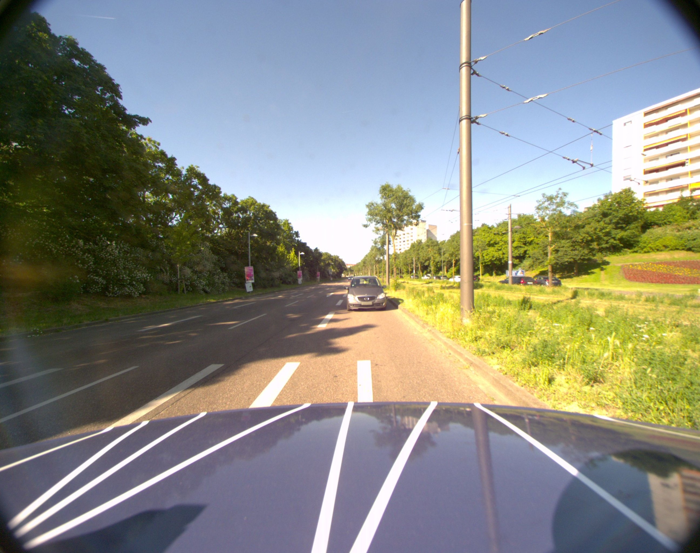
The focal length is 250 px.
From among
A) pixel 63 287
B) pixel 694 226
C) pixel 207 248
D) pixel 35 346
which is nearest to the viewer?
pixel 35 346

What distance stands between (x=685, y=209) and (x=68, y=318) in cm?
6796

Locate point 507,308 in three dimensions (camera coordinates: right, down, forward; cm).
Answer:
(634, 119, 996)

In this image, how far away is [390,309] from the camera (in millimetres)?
12040

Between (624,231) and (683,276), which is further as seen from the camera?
(624,231)

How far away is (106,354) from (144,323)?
5235mm

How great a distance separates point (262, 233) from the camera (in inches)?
1199

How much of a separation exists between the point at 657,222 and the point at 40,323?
6301cm

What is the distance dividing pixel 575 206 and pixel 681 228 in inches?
1291

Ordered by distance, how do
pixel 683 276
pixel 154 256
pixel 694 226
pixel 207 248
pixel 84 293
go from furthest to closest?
pixel 694 226
pixel 683 276
pixel 207 248
pixel 154 256
pixel 84 293

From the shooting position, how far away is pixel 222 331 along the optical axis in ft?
26.5

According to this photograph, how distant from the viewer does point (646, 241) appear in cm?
3394

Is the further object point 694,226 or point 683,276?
point 694,226

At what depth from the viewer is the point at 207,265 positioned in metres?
23.3

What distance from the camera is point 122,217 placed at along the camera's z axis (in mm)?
11630

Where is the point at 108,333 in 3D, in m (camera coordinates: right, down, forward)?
(-8.36, 1.87, 8.46)

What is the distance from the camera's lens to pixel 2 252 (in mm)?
10758

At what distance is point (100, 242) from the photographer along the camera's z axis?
1534 centimetres

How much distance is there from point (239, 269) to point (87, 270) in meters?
15.7

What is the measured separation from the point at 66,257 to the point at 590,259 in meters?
58.4

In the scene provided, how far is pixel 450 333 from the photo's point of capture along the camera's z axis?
5831 mm

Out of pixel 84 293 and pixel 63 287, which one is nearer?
pixel 63 287

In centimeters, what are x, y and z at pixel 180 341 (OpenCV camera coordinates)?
(-485, 177, 695)
